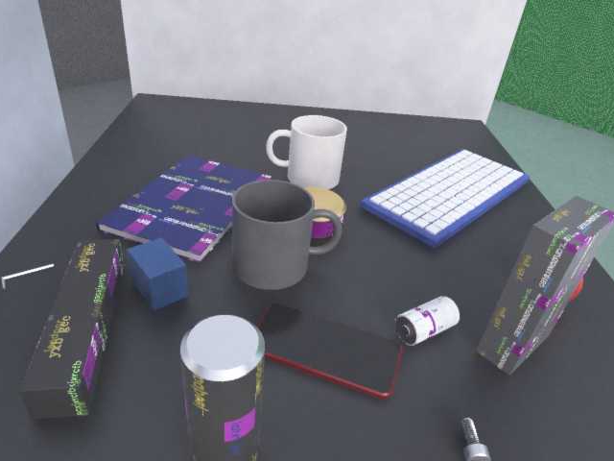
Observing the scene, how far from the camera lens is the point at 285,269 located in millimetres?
516

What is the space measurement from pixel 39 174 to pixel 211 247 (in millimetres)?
599

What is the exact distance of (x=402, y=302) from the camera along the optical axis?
533 mm

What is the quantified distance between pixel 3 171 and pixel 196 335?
2.442ft

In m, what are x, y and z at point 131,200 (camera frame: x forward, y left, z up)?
(0.630, 0.241, 0.041)

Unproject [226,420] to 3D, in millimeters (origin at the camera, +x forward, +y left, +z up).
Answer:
(295, 52, -122)

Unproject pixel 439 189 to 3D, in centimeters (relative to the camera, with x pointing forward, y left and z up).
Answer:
(72.4, -20.6, 6.3)

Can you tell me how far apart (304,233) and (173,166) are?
1.028 ft

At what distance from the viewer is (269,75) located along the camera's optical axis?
976 mm

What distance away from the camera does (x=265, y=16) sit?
91.0cm

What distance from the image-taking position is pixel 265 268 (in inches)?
20.07

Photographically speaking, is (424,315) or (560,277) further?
(424,315)

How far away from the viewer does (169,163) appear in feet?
2.457

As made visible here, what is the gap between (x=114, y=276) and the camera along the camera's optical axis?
486 millimetres

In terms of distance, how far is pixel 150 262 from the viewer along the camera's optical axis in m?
0.477

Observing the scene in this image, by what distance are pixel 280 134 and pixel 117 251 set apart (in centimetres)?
31.3

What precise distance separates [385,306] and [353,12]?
2.104 ft

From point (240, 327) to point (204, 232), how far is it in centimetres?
30.2

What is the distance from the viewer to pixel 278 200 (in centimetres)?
56.3
